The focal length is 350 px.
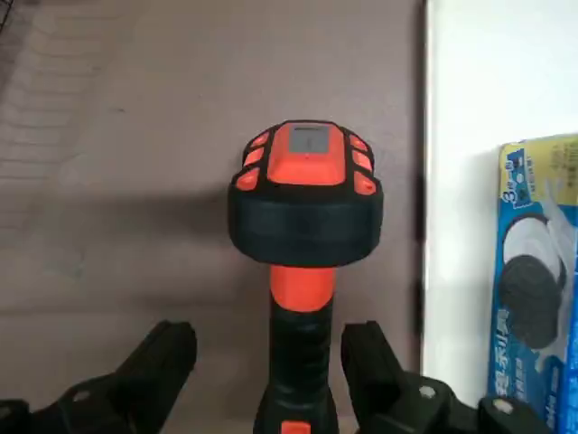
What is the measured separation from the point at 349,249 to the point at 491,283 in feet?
0.464

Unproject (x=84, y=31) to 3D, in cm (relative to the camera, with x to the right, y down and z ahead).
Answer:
(-13.3, -12.2, 22.2)

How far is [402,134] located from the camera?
218mm

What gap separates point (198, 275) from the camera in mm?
238

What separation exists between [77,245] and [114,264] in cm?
2.9

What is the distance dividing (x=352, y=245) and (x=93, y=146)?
0.191 meters

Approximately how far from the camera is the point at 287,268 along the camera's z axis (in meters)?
0.155

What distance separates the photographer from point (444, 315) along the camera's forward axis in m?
0.230

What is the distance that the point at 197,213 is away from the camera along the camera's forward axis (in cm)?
23.3

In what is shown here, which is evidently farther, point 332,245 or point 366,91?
point 366,91

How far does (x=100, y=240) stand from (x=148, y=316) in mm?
63

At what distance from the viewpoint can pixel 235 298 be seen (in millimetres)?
239

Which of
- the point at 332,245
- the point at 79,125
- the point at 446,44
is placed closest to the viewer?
the point at 332,245

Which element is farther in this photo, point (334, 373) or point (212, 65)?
point (334, 373)

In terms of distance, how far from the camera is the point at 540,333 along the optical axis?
0.618 ft

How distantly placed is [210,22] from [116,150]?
10.2 cm

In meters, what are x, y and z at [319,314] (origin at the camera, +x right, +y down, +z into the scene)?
(0.013, 0.044, 0.163)

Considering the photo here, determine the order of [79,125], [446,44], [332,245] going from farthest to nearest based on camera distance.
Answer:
[79,125], [446,44], [332,245]

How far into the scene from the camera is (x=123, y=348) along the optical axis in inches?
9.80

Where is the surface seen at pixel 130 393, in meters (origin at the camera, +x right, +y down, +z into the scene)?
(-0.044, 0.048, 0.095)

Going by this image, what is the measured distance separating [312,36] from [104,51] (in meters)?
0.134

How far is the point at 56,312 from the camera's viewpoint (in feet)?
0.815
